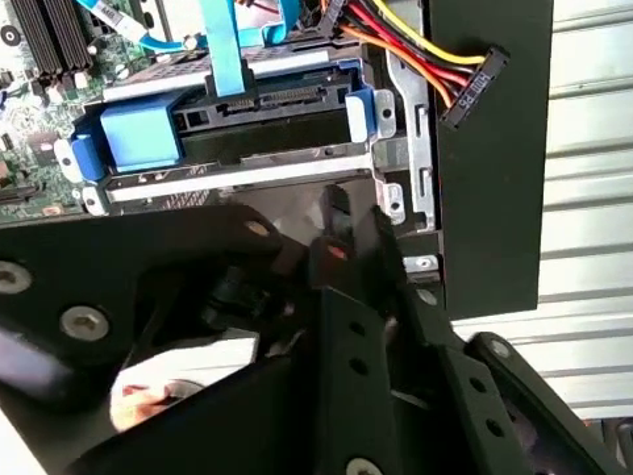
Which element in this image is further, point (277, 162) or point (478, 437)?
point (277, 162)

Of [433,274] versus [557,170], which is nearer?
[433,274]

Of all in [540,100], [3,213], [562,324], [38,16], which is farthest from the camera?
[562,324]

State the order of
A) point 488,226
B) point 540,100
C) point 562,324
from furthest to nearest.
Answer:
1. point 562,324
2. point 488,226
3. point 540,100

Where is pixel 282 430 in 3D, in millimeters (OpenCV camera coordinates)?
(-5, 28, 74)

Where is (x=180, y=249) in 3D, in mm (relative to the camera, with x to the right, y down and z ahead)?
(-25, 2, 96)

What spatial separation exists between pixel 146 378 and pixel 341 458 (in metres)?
0.459

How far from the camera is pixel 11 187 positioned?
37.7 centimetres

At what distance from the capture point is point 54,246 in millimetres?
79

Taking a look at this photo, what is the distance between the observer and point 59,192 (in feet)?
1.234

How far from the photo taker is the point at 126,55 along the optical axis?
1.077ft

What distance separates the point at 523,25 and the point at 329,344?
125 millimetres

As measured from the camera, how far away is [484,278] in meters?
0.201

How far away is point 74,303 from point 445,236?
147mm

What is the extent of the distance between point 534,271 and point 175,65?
7.16 inches

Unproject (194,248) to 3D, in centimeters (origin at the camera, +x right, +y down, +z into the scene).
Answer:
(-2.3, 0.2, 9.8)

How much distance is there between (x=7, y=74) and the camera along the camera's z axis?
33.6 centimetres

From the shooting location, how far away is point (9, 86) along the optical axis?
0.343m

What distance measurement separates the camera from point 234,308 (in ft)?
0.360

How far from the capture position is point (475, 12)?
0.158 metres

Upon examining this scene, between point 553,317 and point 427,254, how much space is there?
272 millimetres

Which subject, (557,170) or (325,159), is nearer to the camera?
(325,159)

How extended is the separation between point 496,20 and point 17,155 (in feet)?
1.103
